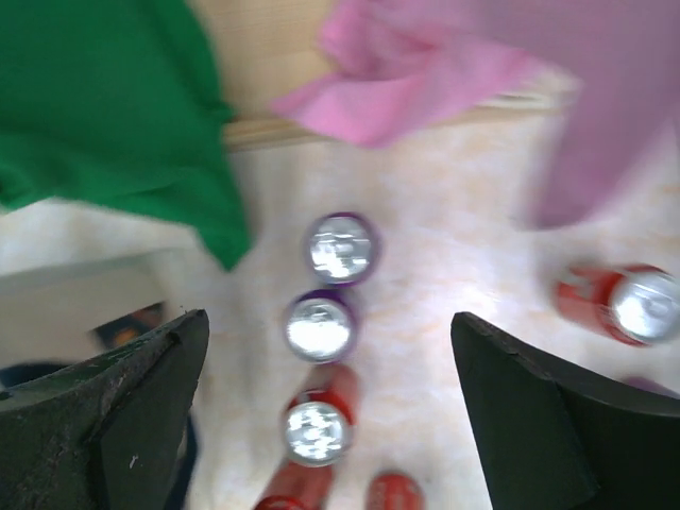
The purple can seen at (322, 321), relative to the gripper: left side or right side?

left

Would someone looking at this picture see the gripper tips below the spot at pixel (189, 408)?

no

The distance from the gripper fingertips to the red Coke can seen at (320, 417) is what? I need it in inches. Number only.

8.8

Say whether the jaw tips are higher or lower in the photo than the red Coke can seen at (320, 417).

higher

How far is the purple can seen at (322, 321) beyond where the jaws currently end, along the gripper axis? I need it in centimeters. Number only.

10.1

